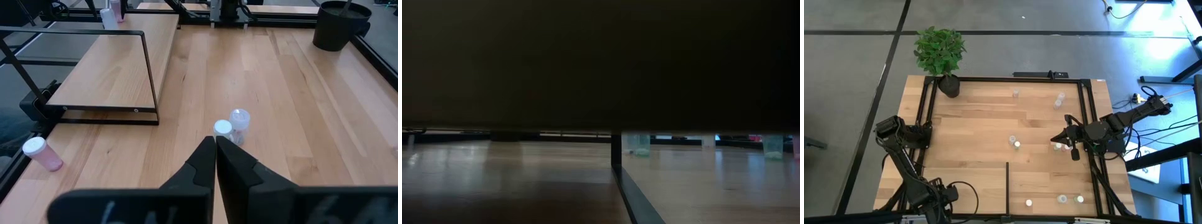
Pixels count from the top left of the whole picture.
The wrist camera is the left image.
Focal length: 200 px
### Compute the distance along the gripper's forward axis from the finger tips to the pink bottle near 38,152. In inches, please. Digits only.
5.7

### Determine the left-right offset of the pink bottle near 38,152 from the fingertips. In inches, please.
9.3 left

### Teleop question: on the wrist feed, do I drive up or down to aim at the pink bottle near 38,152?
down

